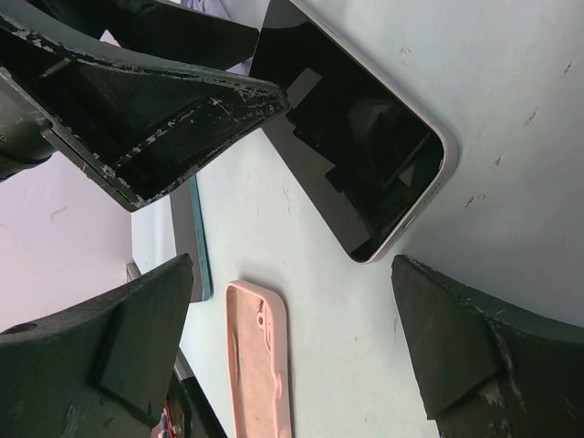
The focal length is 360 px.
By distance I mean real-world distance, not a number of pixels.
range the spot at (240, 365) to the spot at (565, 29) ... 28.6 cm
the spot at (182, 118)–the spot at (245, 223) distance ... 12.6 cm
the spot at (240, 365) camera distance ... 29.2 cm
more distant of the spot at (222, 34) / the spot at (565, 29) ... the spot at (222, 34)
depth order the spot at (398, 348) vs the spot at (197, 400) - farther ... the spot at (197, 400)
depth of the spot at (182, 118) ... 15.5 cm
